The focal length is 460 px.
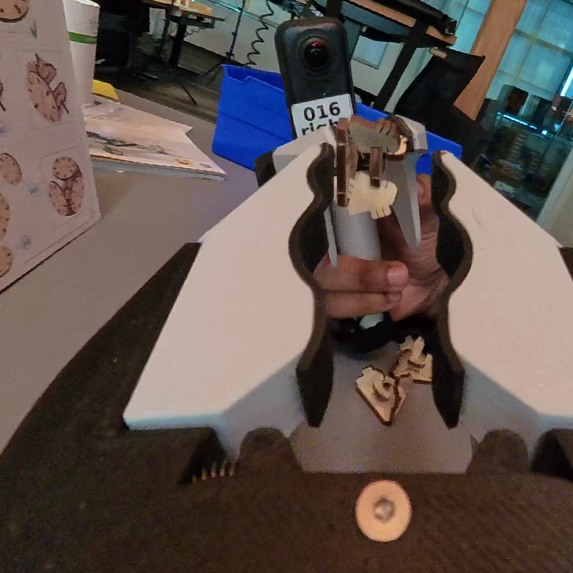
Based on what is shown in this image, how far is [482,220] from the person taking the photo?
93 mm

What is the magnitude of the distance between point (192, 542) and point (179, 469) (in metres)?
0.011

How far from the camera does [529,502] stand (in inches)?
2.04

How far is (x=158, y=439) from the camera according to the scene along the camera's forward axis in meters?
0.071

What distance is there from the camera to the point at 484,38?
2405 millimetres

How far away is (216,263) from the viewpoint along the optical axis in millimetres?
95

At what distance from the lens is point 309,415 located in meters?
0.088

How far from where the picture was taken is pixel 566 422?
2.39 inches

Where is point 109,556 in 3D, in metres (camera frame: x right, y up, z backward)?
(-0.016, -0.026, -0.058)

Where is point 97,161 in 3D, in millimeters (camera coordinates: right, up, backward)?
(-155, 115, -432)

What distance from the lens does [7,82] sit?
10.11 inches

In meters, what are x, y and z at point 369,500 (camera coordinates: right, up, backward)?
(0.010, -0.023, -0.056)

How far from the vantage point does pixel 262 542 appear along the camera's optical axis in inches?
2.19
